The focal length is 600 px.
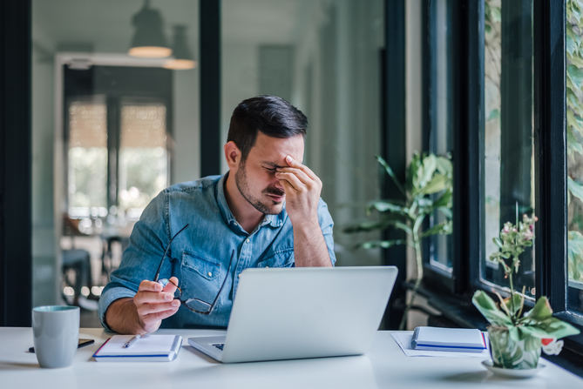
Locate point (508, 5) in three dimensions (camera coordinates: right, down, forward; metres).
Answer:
(0.83, -0.73, 2.30)

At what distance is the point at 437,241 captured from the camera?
3.19 m

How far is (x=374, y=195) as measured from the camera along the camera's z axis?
341cm

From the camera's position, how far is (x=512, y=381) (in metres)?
1.18

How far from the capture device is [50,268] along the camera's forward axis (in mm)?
3287

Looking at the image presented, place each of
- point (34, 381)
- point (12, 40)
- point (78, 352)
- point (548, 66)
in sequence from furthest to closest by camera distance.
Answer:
point (12, 40)
point (548, 66)
point (78, 352)
point (34, 381)

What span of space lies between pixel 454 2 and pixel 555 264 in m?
1.44

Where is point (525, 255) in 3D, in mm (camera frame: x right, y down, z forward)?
(822, 214, 2096)

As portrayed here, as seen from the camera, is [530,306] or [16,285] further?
[16,285]

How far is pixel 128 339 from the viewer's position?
142cm

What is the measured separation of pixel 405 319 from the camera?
3256mm

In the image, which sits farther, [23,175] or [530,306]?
[23,175]

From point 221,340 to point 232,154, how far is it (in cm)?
74

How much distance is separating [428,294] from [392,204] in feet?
1.86

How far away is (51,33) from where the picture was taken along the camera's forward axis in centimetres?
326

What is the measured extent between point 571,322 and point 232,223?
40.9 inches

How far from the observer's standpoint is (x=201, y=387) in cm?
112

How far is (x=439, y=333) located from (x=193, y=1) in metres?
2.53

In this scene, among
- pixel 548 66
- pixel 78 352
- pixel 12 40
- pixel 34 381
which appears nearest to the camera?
pixel 34 381

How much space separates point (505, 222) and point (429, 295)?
761 mm

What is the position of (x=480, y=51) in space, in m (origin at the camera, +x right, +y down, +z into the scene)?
(0.81, -0.61, 2.54)

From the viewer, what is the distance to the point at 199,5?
132 inches

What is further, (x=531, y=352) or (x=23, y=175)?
(x=23, y=175)
